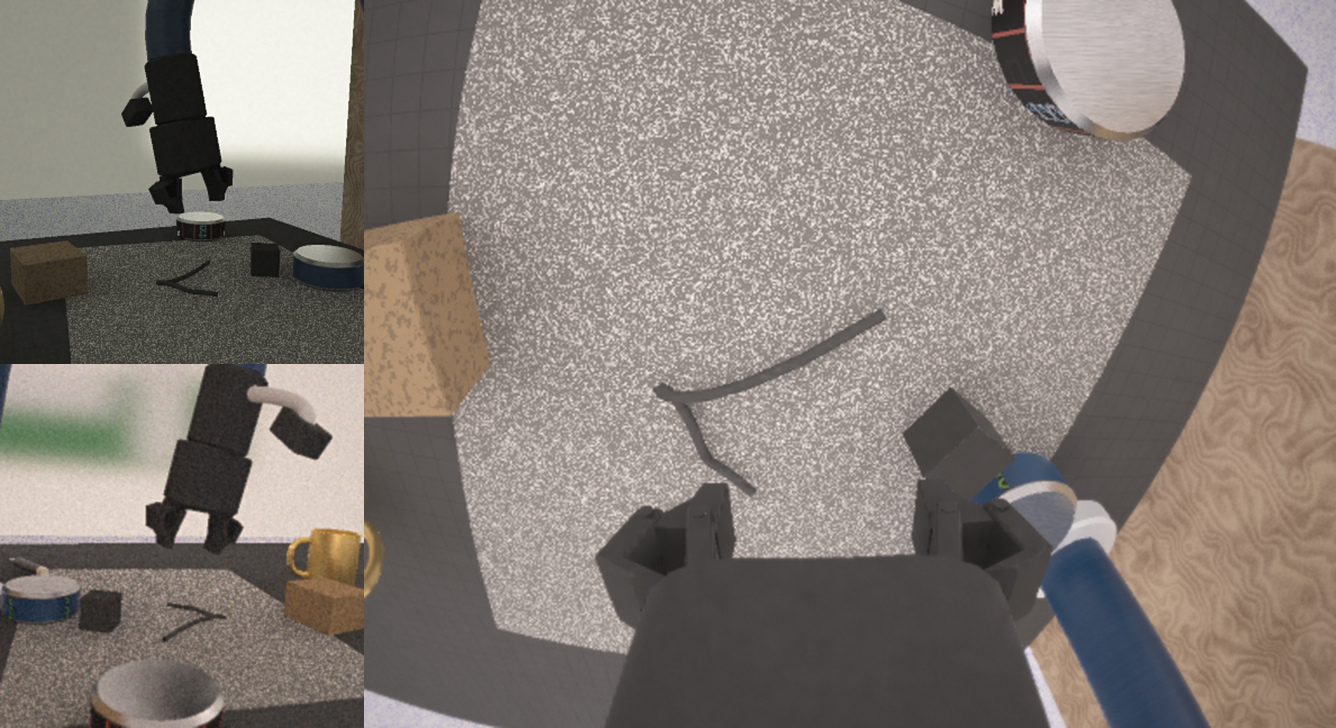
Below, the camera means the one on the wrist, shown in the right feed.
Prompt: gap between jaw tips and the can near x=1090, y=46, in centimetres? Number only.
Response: 19.1

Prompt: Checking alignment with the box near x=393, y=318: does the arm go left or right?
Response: left

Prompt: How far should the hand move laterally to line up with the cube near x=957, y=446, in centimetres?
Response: 6.2 right

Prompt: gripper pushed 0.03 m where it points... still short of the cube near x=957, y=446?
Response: yes

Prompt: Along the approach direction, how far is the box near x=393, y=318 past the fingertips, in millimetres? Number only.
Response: 13

